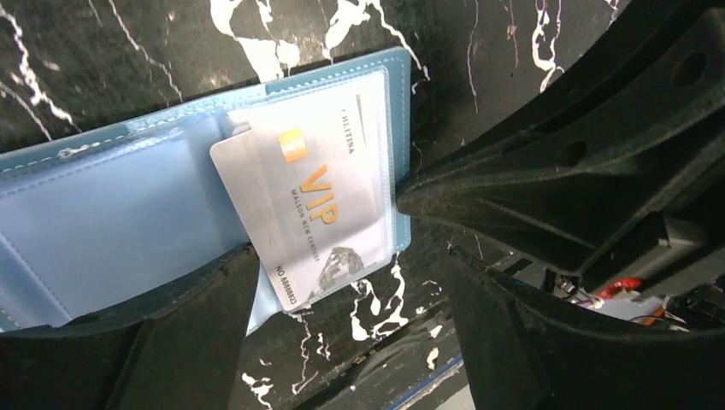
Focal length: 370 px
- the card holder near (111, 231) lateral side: left
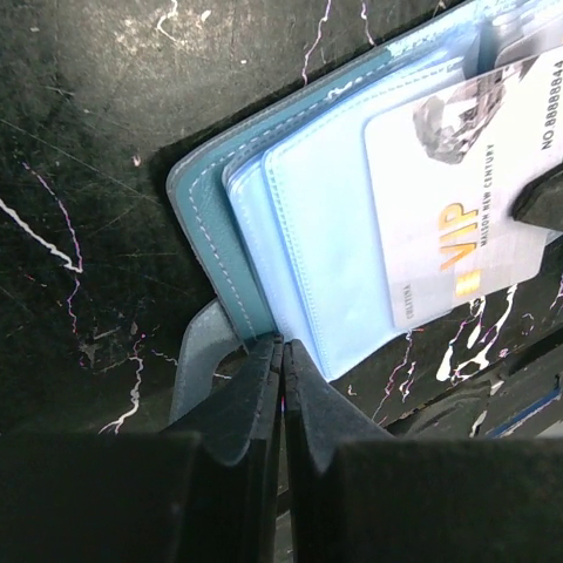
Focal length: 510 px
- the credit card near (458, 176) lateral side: right
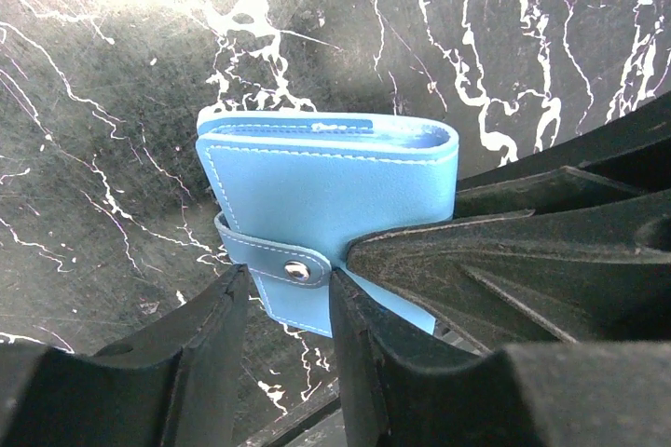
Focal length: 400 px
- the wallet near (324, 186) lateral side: right
